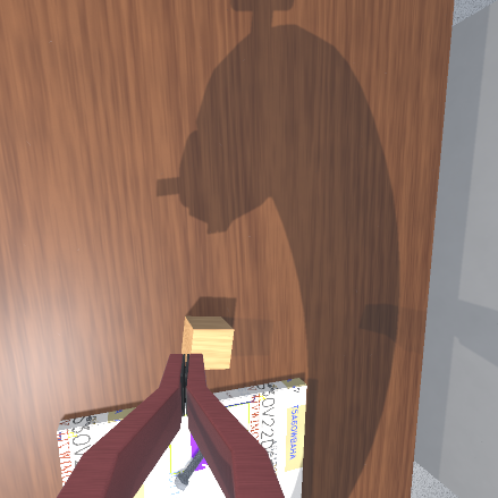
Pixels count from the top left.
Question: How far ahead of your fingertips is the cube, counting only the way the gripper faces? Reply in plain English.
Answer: The gripper's remaining advance to be level with the cube is 0.101 metres.

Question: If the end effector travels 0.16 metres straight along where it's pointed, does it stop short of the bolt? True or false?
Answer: false

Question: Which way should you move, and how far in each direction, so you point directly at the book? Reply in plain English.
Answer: To center the book on the tool axis, the gripper moves 0.005 metres right and 0.225 metres down.

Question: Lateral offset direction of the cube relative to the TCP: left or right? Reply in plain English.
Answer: Aligning the TCP with the cube requires a shift to the right.

